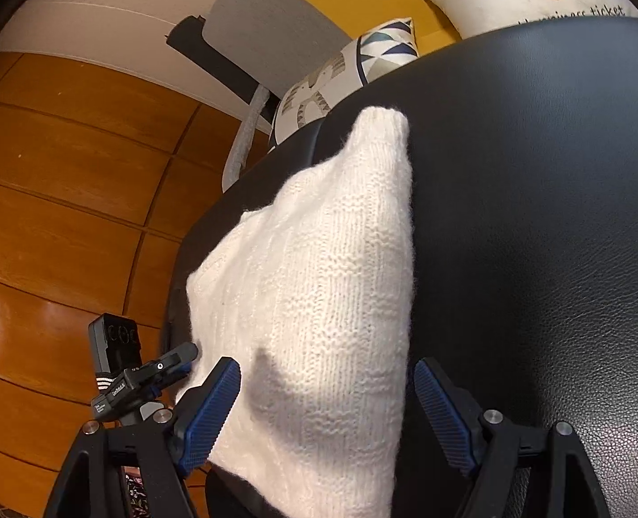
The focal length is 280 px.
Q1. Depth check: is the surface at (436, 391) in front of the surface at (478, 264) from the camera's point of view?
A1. yes

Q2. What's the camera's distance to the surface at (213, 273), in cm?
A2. 25.9

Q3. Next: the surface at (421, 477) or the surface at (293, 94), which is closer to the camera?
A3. surface at (421, 477)

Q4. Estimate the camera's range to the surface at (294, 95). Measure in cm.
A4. 68.6

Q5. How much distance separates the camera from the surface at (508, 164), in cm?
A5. 14.1

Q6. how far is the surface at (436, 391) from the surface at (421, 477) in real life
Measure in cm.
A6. 9.2

